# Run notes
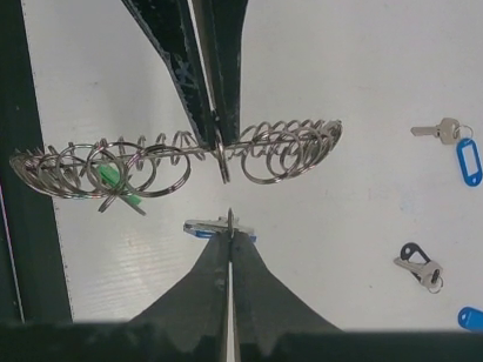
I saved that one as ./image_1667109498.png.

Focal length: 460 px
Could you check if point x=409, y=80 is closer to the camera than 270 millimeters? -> No.
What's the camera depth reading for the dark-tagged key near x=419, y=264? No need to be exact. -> It's 432 millimeters away.
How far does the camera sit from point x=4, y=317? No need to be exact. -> I'd estimate 333 millimeters.
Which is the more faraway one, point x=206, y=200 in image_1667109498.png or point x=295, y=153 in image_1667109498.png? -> Point x=206, y=200 in image_1667109498.png is the farther one.
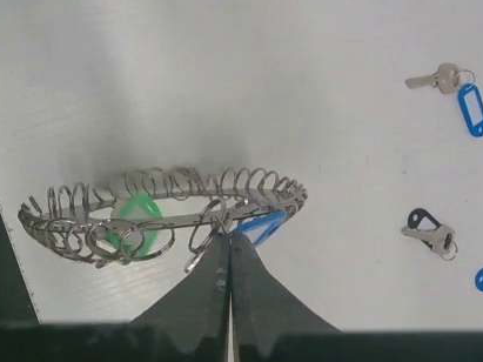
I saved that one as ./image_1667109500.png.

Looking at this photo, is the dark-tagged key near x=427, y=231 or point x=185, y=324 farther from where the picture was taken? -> The dark-tagged key near x=427, y=231 sits farther back.
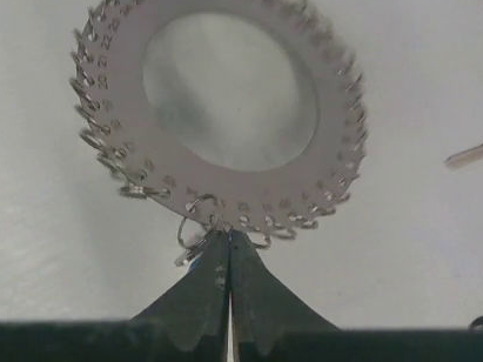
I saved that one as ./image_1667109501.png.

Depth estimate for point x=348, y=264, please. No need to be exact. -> Its depth is about 274 millimeters.
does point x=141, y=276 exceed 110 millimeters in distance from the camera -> Yes.
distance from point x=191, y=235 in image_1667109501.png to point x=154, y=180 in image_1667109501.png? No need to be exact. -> Best guess: 71 millimeters.
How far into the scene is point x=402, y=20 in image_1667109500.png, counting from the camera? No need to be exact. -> Depth: 372 millimeters.
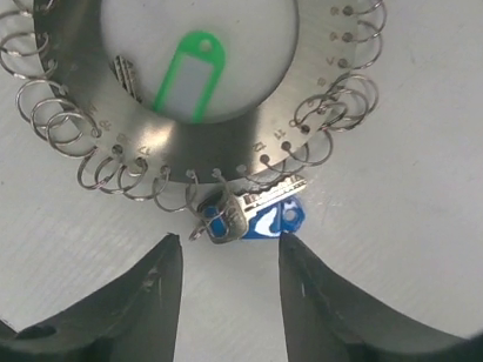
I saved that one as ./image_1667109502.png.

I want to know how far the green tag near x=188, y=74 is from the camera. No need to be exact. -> Somewhere near 205 millimeters.
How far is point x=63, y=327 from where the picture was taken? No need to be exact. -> 74 millimeters.
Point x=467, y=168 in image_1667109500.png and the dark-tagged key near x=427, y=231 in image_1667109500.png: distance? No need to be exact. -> 68 millimeters
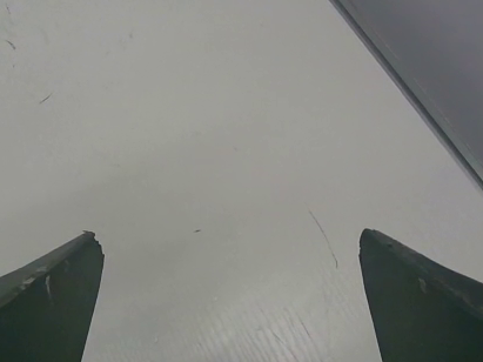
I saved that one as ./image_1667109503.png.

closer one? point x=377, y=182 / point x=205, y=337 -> Point x=205, y=337, I think.
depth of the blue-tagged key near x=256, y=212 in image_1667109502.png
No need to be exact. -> It's about 218 millimeters away.
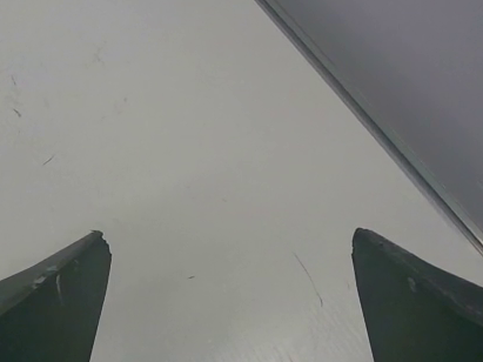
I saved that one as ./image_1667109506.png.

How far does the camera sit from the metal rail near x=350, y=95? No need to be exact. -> It's roughly 486 millimeters from the lens.
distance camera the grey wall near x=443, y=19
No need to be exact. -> It's 387 millimeters away.
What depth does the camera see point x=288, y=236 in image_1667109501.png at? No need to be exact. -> 258 millimeters, roughly.
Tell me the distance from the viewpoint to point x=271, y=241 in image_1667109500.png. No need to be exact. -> Maybe 348 millimeters.
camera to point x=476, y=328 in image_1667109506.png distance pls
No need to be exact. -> About 77 millimeters.
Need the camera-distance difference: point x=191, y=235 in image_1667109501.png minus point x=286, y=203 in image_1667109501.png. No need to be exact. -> 45 millimeters, approximately.
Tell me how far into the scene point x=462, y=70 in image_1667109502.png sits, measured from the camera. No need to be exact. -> Estimated at 219 millimeters.
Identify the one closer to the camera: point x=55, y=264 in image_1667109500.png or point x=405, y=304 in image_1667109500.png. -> Point x=55, y=264 in image_1667109500.png is closer.
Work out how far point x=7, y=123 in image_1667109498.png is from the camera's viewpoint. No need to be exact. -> Roughly 331 millimeters from the viewpoint.
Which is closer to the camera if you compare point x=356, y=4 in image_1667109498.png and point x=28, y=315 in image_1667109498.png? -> The closer one is point x=28, y=315 in image_1667109498.png.
